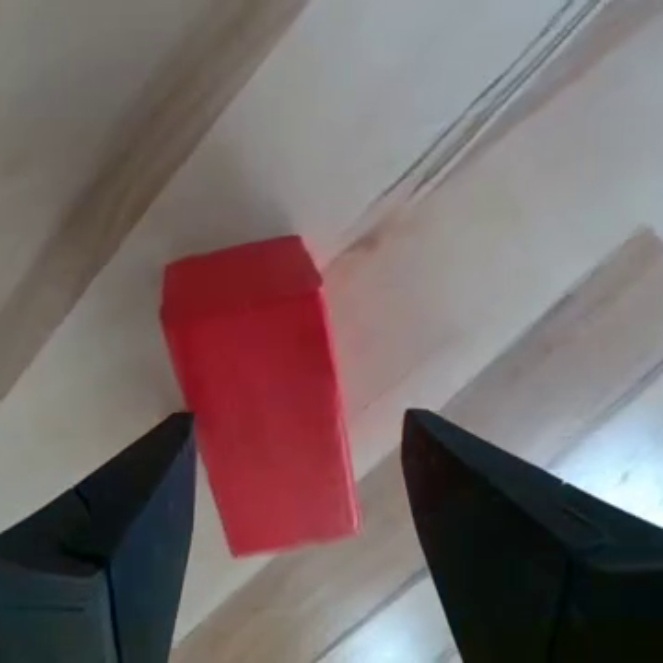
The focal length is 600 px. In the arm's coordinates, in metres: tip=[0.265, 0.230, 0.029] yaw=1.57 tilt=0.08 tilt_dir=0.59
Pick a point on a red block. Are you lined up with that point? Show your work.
Red block: at (244, 314)
Going straight down, the gripper lands at: (300, 421)
Offset right in the picture: about -0.010 m
Offset up in the picture: about 0.023 m
Picture right, in the arm's axes = (cos(yaw), sin(yaw)) = (cos(1.57), sin(1.57)) = (0.001, 1.000)
Picture up, in the arm's axes = (-sin(yaw), cos(yaw)) = (-1.000, 0.001)
Move = offset right * picture right + offset up * picture up = -0.010 * (0.001, 1.000) + 0.023 * (-1.000, 0.001) = (-0.023, -0.010) m
New position = tip + move = (0.265, 0.230) + (-0.023, -0.010) = (0.242, 0.220) m
Distance to move = sqrt((-0.023)^2 + (-0.010)^2) = 0.025 m
Lined up (within 0.02 m)? 0.025 >= 0.02, so no
